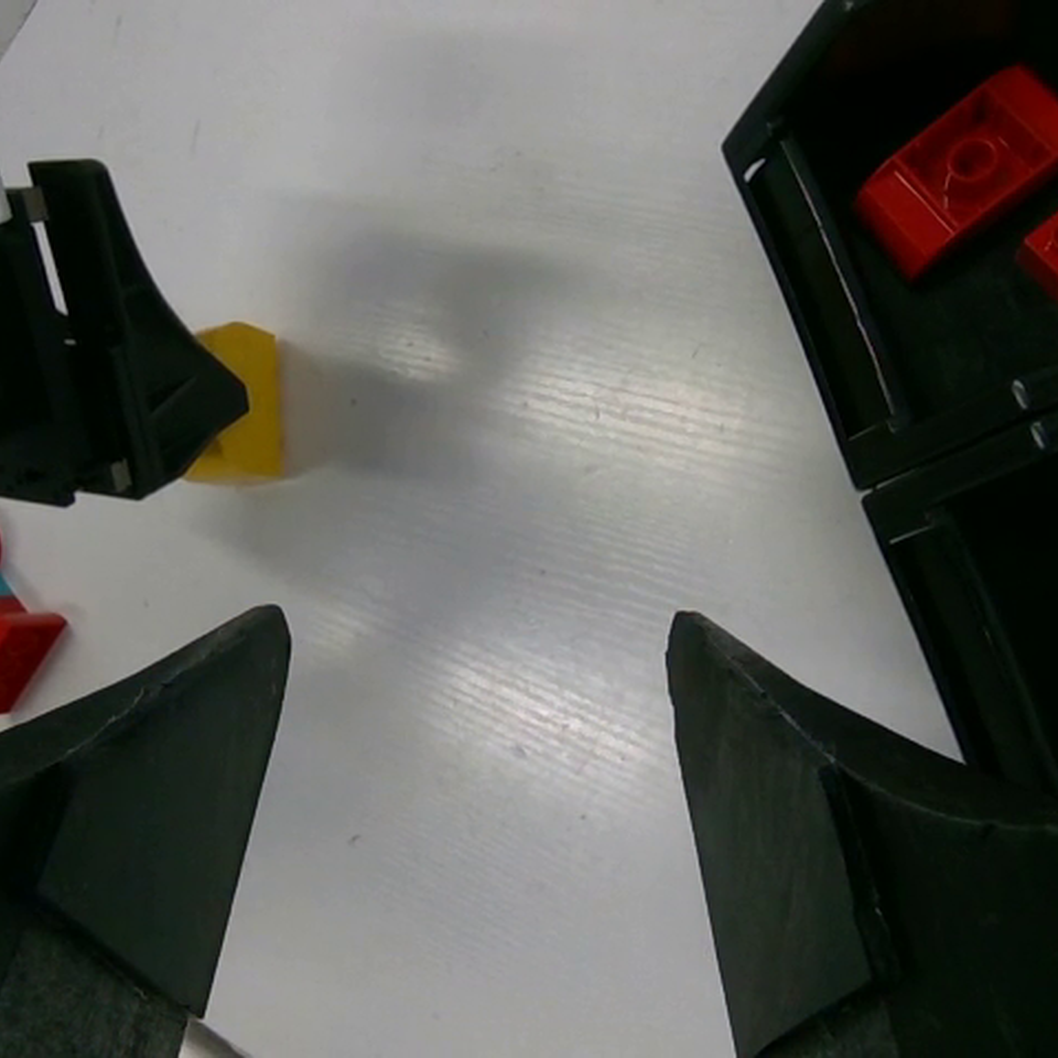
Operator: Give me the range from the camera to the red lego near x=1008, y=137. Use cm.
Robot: 25.0cm
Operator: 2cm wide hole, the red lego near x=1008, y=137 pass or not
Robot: no
